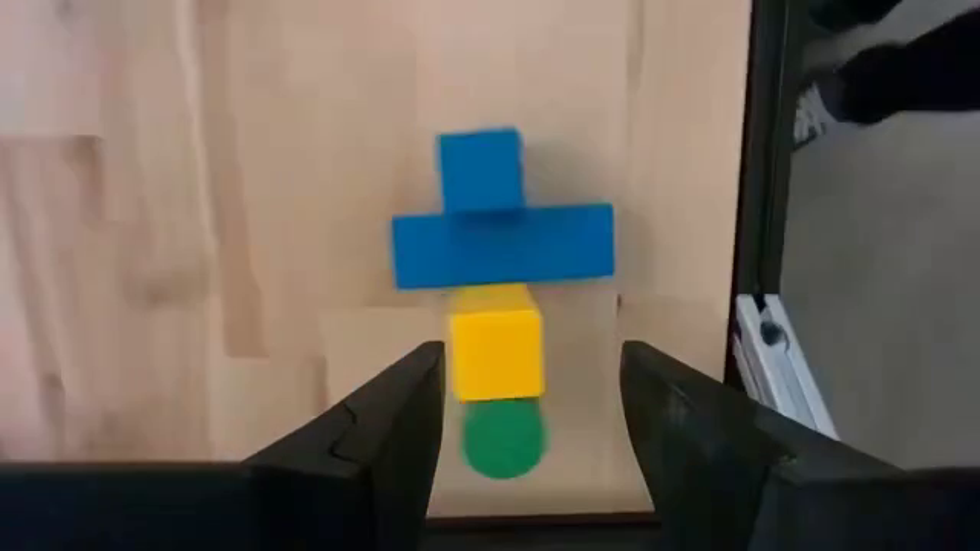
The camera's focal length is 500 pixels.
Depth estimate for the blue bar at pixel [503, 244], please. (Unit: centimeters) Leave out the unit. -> 19.8
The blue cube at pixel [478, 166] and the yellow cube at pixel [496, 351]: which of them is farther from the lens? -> blue cube
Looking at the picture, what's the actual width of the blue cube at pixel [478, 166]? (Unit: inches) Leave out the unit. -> 1.2
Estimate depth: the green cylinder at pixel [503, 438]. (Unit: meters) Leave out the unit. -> 0.162
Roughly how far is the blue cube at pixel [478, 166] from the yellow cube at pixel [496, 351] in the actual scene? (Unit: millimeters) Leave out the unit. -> 69
